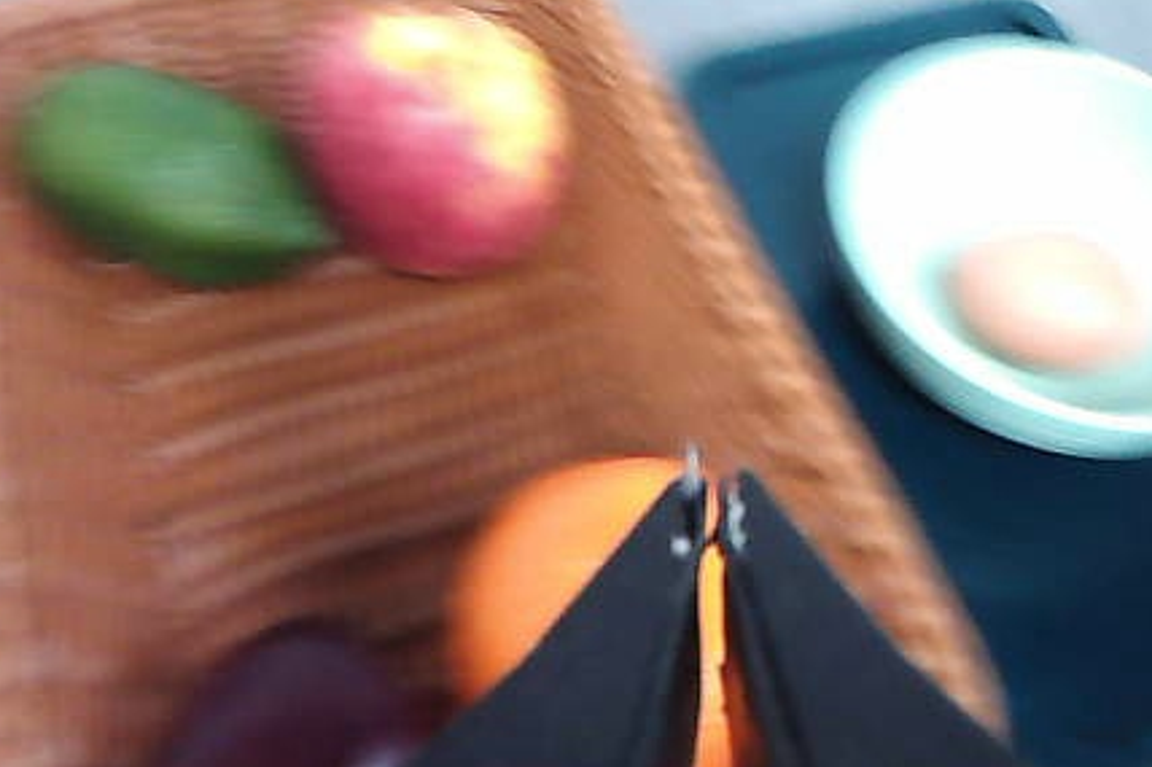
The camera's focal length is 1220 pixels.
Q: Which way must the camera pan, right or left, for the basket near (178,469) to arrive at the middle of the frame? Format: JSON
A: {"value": "left"}
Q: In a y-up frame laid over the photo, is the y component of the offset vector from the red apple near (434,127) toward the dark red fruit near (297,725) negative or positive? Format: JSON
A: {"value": "negative"}
